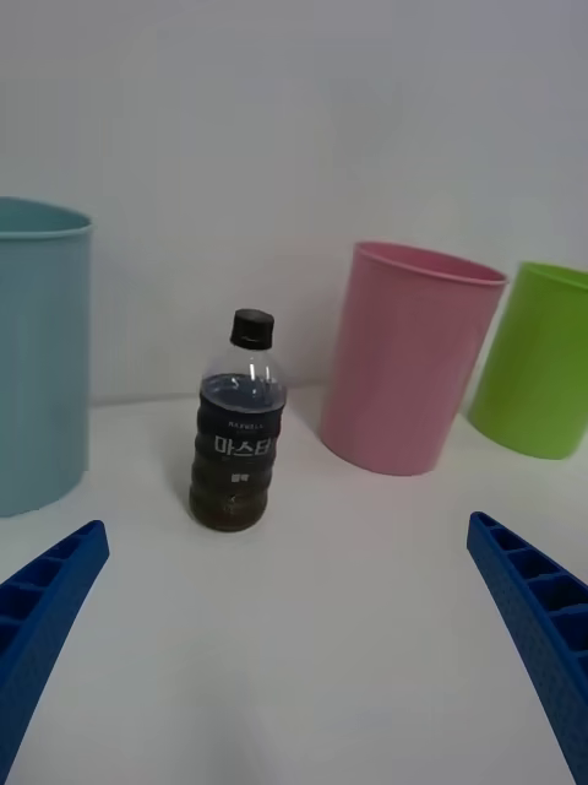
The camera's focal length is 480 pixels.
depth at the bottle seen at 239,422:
35.7 centimetres
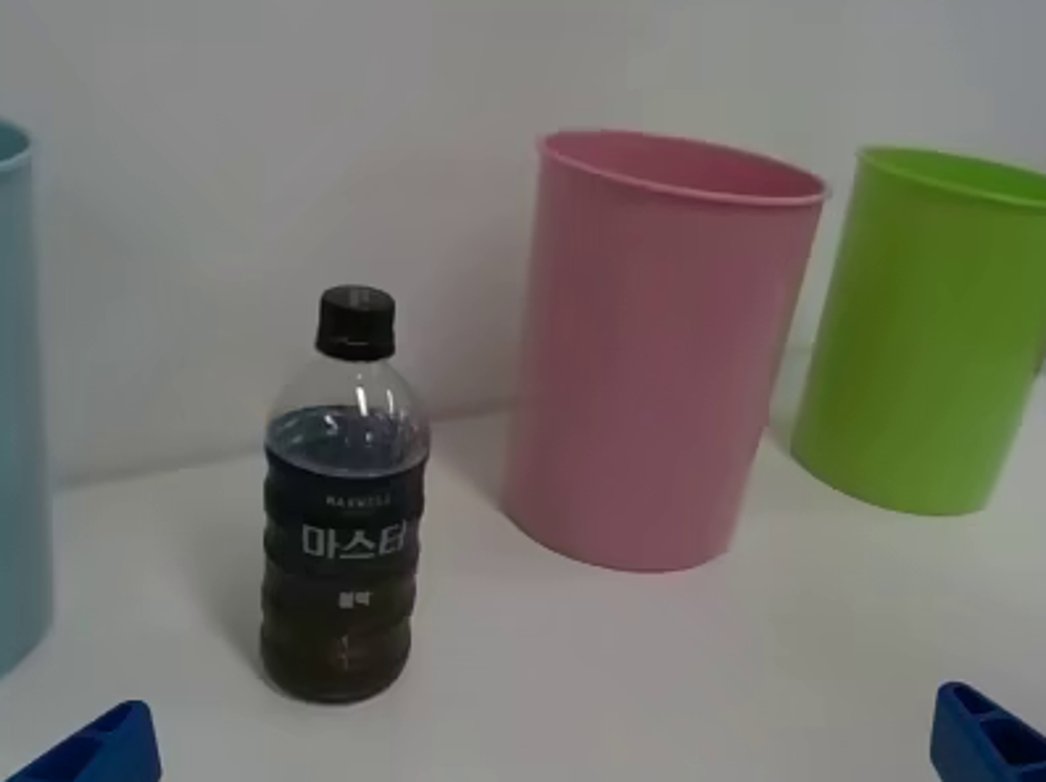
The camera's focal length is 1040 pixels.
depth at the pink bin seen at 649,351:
54.3 centimetres
